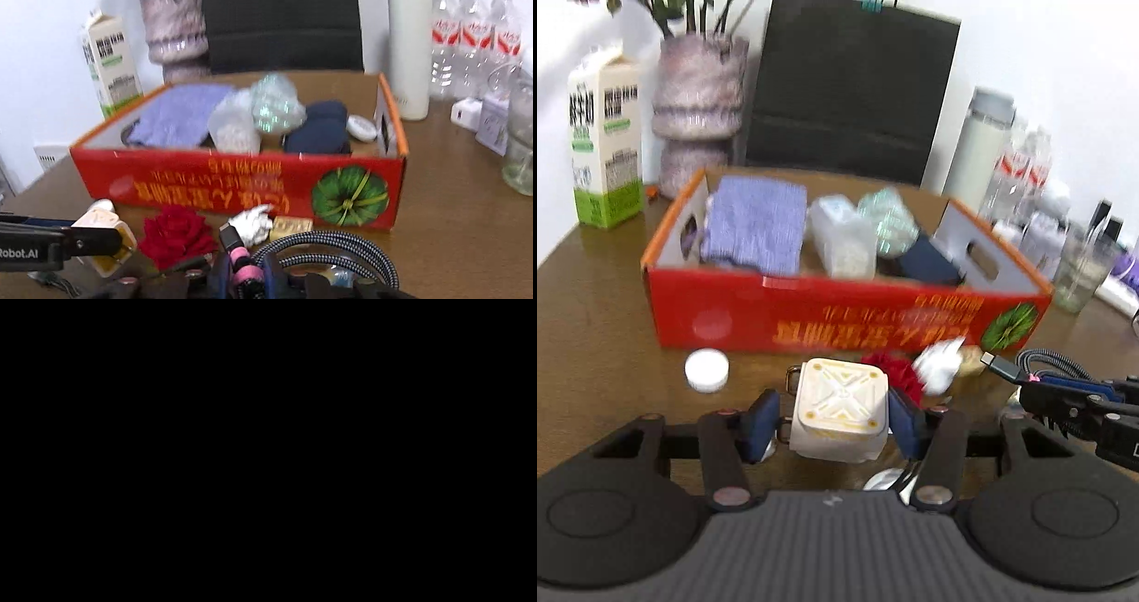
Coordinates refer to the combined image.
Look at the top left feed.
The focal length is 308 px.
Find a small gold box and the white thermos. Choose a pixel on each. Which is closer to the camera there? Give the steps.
Small gold box: pixel (293, 225), depth ≈ 23.8 cm
White thermos: pixel (408, 43), depth ≈ 33.5 cm
Compare the depths: 23.8 < 33.5
Closer: small gold box
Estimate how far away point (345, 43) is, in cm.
39.8
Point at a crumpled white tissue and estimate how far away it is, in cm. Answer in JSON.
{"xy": [251, 220], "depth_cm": 22.9}
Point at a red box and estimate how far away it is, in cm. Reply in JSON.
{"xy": [237, 183], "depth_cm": 24.2}
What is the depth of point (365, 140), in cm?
34.6
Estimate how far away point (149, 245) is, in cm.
23.0
